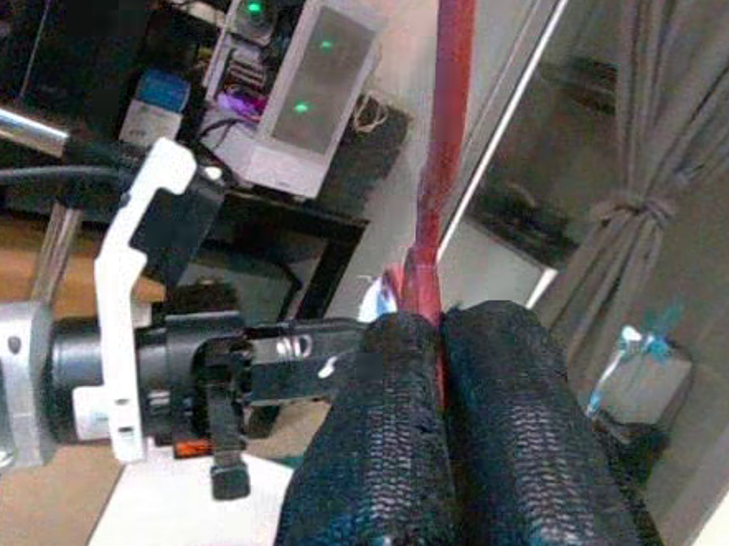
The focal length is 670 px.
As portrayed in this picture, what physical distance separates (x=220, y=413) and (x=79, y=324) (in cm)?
6.6

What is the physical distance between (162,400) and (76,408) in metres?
0.030

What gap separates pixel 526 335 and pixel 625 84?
132.4cm

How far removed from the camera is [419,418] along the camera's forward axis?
6.5cm

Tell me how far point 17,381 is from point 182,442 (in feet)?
0.205

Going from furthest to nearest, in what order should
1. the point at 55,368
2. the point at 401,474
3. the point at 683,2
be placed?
the point at 683,2 → the point at 55,368 → the point at 401,474

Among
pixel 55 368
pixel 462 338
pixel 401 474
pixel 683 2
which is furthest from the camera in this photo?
pixel 683 2

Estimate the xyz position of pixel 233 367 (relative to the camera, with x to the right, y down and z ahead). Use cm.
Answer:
(-4.9, 3.5, 24.9)

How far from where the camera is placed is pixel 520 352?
0.257ft

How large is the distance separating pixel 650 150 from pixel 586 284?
0.908 feet

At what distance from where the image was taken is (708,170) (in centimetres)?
116.3

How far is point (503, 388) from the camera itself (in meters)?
0.071

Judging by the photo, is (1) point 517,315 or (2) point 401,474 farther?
(1) point 517,315

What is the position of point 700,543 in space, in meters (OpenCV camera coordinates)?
(0.452, 0.364, 0.875)

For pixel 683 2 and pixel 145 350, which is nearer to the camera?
pixel 145 350

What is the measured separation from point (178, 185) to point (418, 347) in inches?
6.99

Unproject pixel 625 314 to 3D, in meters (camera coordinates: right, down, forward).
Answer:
(0.494, 0.078, 1.229)

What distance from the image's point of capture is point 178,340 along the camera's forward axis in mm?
249

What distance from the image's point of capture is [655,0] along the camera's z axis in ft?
3.957

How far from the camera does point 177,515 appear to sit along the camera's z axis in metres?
0.448

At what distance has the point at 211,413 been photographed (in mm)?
237

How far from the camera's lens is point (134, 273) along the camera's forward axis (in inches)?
9.56

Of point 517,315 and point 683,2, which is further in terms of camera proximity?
point 683,2
